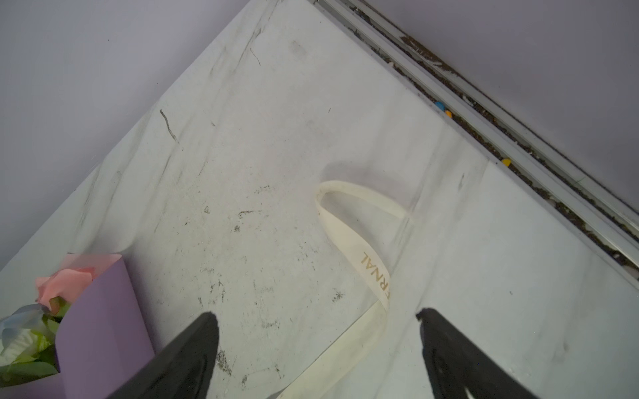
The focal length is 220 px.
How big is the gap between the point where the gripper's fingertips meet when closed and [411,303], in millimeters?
154

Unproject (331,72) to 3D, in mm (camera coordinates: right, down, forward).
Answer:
(20, -144, 285)

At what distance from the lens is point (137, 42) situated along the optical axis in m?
0.328

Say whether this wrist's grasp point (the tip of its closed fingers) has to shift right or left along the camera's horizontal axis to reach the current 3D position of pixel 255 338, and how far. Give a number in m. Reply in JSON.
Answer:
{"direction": "left", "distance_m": 0.066}

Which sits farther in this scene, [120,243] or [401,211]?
[120,243]

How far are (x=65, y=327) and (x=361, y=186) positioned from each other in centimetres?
35.9

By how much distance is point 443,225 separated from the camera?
0.701 ft

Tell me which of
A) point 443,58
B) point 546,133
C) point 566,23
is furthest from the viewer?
point 443,58

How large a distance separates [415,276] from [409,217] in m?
0.052

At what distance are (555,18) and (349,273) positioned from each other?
0.835 ft

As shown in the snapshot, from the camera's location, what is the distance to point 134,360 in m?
0.270

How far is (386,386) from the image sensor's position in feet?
0.666

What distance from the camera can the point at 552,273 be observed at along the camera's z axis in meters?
0.183

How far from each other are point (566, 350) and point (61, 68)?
614 millimetres

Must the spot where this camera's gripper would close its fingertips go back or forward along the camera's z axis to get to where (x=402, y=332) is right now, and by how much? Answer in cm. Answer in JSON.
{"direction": "forward", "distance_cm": 11.3}

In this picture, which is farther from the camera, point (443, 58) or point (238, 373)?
point (443, 58)

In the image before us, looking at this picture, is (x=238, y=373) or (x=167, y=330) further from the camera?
(x=167, y=330)

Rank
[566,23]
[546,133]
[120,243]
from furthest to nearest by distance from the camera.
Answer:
[120,243] → [546,133] → [566,23]

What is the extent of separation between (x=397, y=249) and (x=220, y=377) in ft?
0.783

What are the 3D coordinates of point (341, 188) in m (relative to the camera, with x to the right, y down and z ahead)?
(0.029, -0.006, 0.252)

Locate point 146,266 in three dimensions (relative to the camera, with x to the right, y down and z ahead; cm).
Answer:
(-23.9, 9.7, 31.8)

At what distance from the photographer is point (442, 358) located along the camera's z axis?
7.8 cm

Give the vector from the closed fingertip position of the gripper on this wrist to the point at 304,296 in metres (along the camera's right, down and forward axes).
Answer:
(-0.011, 0.053, 0.147)

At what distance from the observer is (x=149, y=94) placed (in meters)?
0.383

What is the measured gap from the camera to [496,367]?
0.062 metres

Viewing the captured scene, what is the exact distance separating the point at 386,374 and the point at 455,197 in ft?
0.550

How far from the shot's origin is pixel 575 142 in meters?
0.214
